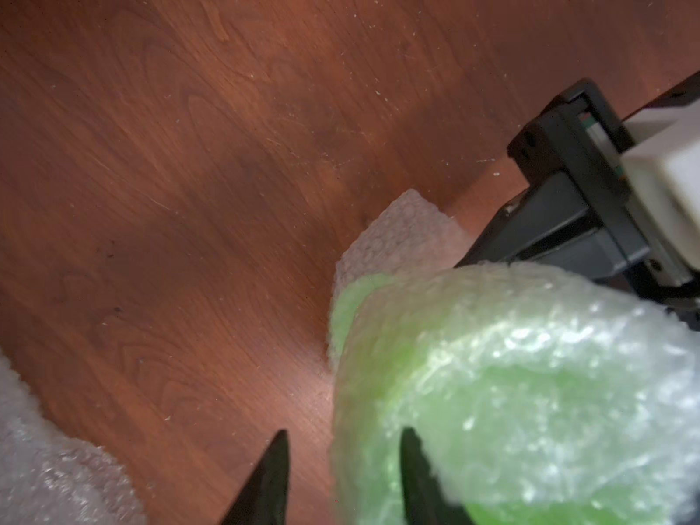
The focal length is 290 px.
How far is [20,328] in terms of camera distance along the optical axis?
0.182 metres

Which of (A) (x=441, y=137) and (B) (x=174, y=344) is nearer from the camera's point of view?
(B) (x=174, y=344)

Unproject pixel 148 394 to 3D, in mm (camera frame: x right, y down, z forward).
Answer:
(-138, 85, 198)

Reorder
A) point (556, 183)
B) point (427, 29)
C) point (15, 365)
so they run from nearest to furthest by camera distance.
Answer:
point (556, 183)
point (15, 365)
point (427, 29)

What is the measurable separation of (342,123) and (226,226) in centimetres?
11.1

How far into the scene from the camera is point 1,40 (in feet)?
0.583

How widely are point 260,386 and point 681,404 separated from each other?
211 mm

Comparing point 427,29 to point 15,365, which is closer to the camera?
point 15,365

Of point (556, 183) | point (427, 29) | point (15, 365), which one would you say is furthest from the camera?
point (427, 29)

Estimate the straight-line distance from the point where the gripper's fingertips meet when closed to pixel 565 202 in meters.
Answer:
0.131

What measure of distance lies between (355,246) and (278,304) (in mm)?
71

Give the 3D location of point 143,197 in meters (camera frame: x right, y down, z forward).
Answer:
(-0.138, -0.040, 0.196)

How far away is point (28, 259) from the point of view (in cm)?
18.2

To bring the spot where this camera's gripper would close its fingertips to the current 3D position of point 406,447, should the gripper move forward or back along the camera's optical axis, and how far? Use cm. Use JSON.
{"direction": "back", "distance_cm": 2.3}

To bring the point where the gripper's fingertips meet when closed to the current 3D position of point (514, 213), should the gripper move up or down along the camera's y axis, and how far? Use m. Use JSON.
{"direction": "up", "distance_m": 0.075}

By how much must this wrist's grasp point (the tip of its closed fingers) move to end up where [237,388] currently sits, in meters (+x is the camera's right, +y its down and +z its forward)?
(-0.081, 0.033, 0.117)

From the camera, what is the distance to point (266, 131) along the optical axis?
0.211m

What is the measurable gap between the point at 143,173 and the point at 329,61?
15.0 centimetres

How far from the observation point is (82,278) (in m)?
0.189

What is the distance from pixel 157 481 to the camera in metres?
0.201

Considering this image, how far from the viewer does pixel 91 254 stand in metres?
0.190

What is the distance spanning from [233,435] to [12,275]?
0.170m

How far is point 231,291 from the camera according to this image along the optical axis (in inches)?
8.22

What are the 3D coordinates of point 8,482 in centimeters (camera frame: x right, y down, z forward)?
(-21.3, 12.9, 17.8)

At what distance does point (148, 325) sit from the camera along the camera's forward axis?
198 millimetres

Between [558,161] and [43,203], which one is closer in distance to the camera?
[558,161]

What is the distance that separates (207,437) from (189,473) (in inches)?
1.04
